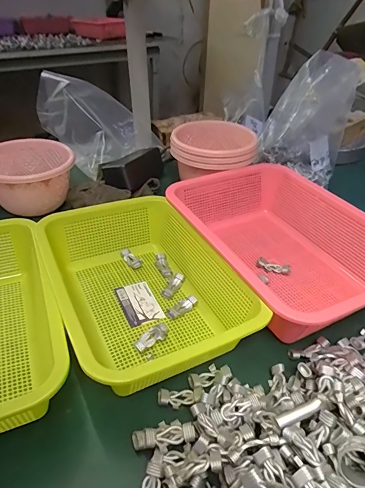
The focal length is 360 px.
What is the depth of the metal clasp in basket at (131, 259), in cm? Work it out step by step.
Opposite edges: (120, 251), (140, 267)
Real size ≈ 3.6 cm
Size in the image = √((140 - 120)² + (267 - 251)²) = 26 px
Depth = focal length · real size / size in the image = 360 · 3.6 / 26 = 49.8 cm
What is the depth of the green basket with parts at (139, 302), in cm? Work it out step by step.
Opposite edges: (79, 366), (256, 293)
Real size ≈ 22.1 cm
Size in the image = √((256 - 79)² + (366 - 293)²) = 191 px
Depth = focal length · real size / size in the image = 360 · 22.1 / 191 = 41.7 cm
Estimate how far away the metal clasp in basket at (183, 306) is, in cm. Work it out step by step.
Opposite edges: (167, 316), (197, 299)
Real size ≈ 4.2 cm
Size in the image = √((197 - 167)² + (316 - 299)²) = 34 px
Depth = focal length · real size / size in the image = 360 · 4.2 / 34 = 44.5 cm
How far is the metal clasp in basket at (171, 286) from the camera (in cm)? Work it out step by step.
Opposite edges: (181, 273), (165, 298)
Real size ≈ 3.9 cm
Size in the image = √((181 - 165)² + (298 - 273)²) = 30 px
Depth = focal length · real size / size in the image = 360 · 3.9 / 30 = 46.8 cm
